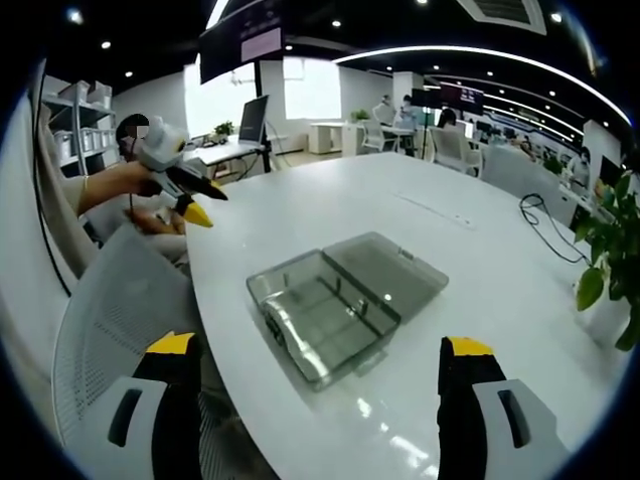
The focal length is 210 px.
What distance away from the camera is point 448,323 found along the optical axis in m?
0.230

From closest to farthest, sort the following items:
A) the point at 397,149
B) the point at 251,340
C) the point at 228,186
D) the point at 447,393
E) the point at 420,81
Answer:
the point at 447,393
the point at 251,340
the point at 228,186
the point at 397,149
the point at 420,81

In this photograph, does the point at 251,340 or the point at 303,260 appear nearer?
the point at 251,340

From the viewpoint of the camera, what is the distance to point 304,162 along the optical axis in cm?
397.6

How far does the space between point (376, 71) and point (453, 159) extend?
4954 mm

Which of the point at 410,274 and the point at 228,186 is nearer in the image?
the point at 410,274

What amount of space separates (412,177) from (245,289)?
729 mm

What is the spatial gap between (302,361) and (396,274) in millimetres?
172

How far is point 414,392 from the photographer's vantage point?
0.536 ft

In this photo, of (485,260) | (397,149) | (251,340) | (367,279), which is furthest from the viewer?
(397,149)

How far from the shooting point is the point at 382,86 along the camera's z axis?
486.1cm

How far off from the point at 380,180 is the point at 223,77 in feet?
15.498

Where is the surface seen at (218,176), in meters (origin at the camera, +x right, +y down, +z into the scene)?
(-1.863, -1.176, 3.496)

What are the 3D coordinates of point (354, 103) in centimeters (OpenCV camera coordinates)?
(93.0, -370.3, 484.6)

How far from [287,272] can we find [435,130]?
6.834 feet

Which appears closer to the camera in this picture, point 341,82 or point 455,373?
point 455,373

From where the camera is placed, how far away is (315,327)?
24.6 cm

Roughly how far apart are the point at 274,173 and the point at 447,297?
77.2 centimetres

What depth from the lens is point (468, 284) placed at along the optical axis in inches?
11.18

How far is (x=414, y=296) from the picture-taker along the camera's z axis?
24.4 cm

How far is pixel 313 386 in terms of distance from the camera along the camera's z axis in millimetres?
182

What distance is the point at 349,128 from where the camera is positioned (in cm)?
352.5

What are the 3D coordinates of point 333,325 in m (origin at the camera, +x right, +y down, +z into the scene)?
(0.017, 0.106, 0.248)
